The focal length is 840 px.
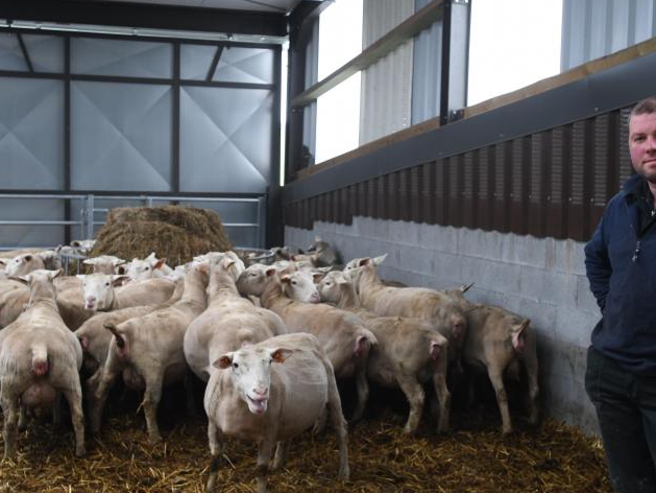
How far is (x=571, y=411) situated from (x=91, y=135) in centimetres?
1437

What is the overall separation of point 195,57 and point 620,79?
45.9ft

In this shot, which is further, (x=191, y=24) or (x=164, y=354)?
(x=191, y=24)

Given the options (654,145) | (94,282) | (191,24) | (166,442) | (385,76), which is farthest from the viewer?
(191,24)

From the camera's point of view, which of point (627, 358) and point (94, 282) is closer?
point (627, 358)

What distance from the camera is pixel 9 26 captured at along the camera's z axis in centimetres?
1815

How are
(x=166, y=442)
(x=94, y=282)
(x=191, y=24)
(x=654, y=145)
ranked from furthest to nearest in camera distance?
(x=191, y=24) > (x=94, y=282) > (x=166, y=442) > (x=654, y=145)

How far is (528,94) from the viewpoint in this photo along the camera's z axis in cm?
857

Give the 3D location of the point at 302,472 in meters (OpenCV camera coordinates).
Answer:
(-0.18, 1.60, 6.00)

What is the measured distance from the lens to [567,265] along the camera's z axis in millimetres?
7428

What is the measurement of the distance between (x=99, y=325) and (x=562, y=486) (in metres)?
4.04

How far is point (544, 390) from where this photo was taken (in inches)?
301

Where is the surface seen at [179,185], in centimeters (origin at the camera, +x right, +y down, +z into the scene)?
(-341, -141, 1951)

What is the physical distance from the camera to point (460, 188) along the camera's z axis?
984cm

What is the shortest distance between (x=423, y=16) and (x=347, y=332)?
5.93 metres

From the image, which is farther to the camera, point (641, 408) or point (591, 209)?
point (591, 209)

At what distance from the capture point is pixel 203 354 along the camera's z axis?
6684 millimetres

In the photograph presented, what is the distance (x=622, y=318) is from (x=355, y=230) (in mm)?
10425

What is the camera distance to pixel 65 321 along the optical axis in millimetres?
8339

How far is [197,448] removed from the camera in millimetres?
6620

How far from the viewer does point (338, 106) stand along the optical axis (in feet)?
54.1

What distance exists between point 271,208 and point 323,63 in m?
3.86

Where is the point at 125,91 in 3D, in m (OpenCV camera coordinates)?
(-4.54, -3.48, 19.00)
